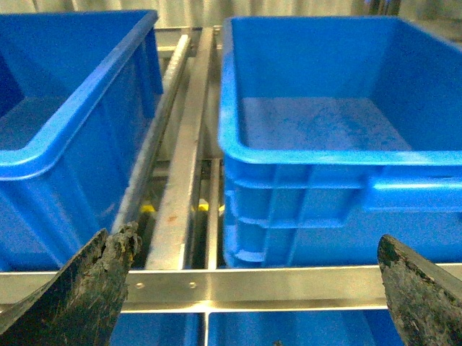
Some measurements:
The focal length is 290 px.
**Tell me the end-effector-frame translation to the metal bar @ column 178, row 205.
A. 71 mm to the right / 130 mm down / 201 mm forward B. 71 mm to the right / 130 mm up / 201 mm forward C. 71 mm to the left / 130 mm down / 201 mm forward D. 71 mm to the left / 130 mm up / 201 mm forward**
C.

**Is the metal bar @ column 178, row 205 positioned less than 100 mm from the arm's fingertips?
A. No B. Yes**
A.

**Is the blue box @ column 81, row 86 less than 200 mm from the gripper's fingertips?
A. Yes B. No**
B.

